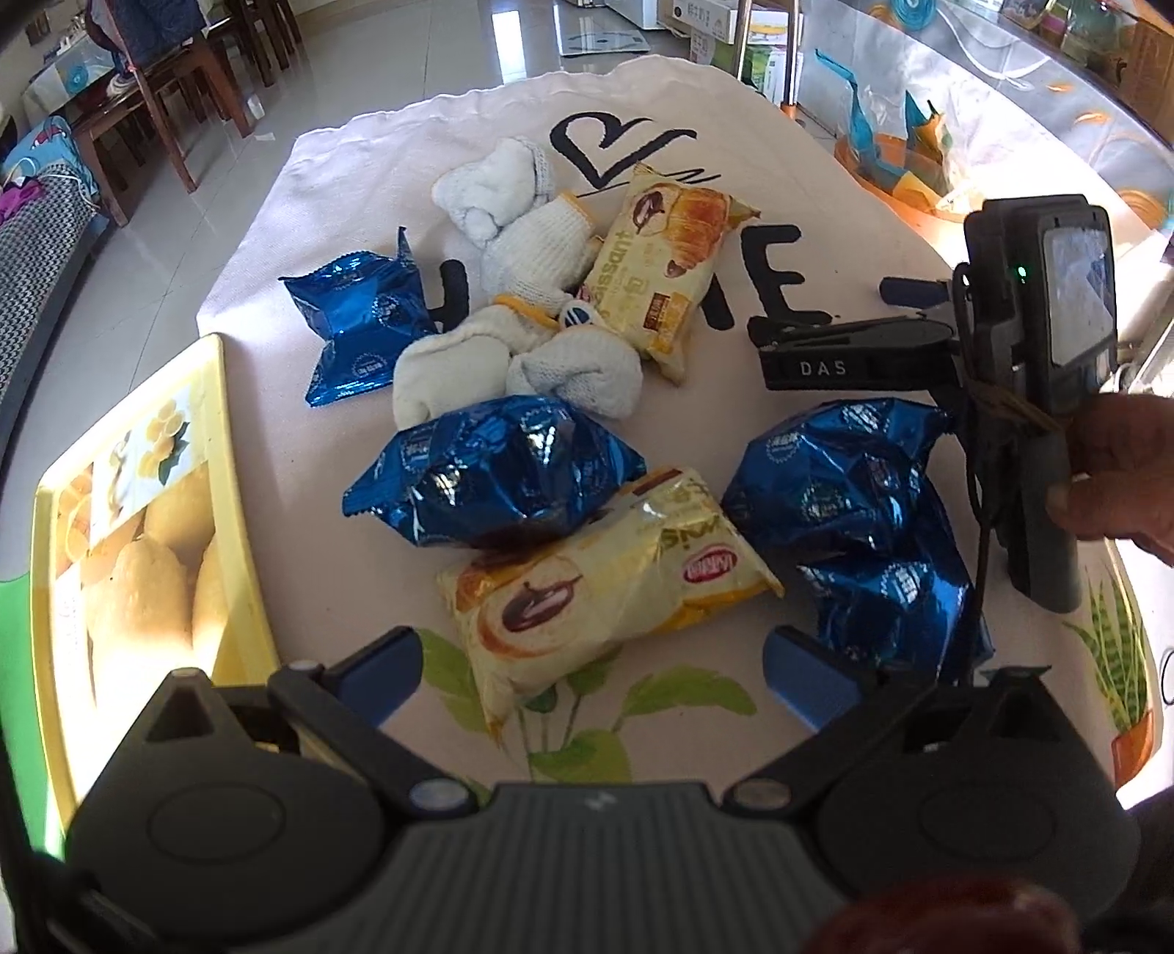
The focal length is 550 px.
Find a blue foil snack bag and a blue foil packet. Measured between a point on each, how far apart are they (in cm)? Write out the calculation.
Blue foil snack bag: pixel (829, 481), depth ≈ 17.6 cm
Blue foil packet: pixel (515, 472), depth ≈ 17.1 cm
Gap across the image ≈ 10.5 cm
Depth gap = 17.6 - 17.1 = 0.5 cm
Total distance = sqrt(gap across the image^2 + depth gap^2) = sqrt(10.5^2 + 0.5^2) = 10.5 cm
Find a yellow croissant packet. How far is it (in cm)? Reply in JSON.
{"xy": [650, 276], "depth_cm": 25.8}
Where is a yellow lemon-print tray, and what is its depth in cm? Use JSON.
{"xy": [144, 577], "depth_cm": 23.6}
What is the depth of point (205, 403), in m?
0.289
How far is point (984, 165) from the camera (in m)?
0.535
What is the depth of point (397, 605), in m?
0.233
